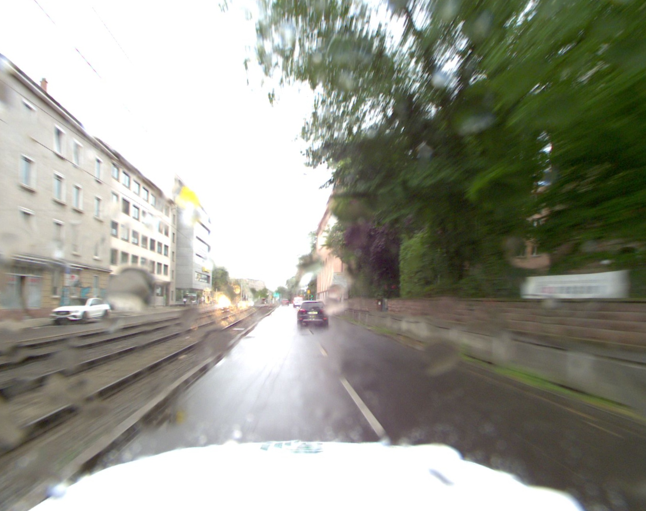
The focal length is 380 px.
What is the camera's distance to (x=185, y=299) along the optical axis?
61.9m

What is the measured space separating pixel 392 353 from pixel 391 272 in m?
18.5

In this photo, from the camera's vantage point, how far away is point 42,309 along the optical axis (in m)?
23.8

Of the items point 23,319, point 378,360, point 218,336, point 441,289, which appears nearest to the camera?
point 378,360

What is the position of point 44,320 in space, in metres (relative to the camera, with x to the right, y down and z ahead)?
(-17.53, 3.99, 22.18)

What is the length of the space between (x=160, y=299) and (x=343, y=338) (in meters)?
46.7

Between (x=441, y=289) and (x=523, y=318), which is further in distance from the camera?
(x=441, y=289)

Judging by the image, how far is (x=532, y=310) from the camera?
1022cm

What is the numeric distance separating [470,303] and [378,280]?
15533mm

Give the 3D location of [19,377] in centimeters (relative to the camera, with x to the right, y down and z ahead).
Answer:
(-562, 221, 638)

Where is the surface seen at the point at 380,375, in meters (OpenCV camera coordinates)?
(1.11, 2.35, 7.51)

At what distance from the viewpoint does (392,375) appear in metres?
7.46

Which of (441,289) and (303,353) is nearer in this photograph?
(303,353)

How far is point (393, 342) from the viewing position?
521 inches

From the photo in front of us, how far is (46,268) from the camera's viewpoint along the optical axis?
80.8 feet

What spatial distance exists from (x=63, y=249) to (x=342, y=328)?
22.1 m

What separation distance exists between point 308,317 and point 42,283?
18.5m

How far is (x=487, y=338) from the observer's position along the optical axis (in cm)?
843

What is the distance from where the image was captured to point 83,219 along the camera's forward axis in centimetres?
2983

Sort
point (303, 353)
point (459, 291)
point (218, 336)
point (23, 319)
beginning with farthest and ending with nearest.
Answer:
1. point (23, 319)
2. point (459, 291)
3. point (218, 336)
4. point (303, 353)

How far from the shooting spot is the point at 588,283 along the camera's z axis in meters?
9.17

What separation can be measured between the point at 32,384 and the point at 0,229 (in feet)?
66.9

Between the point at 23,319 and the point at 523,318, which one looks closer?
the point at 523,318
